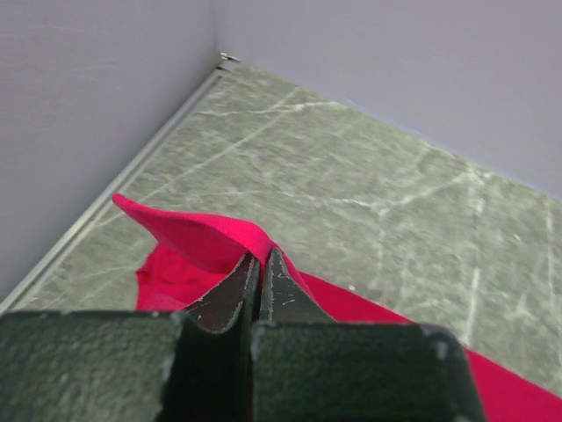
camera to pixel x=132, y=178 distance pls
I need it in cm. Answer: 47.5 centimetres
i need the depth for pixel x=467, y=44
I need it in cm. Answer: 40.9 centimetres
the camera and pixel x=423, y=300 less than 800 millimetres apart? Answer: yes
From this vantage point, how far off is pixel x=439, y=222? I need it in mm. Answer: 473 millimetres
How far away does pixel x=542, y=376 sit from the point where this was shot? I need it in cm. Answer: 39.1 centimetres
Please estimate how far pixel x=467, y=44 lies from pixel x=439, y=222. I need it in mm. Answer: 226 millimetres
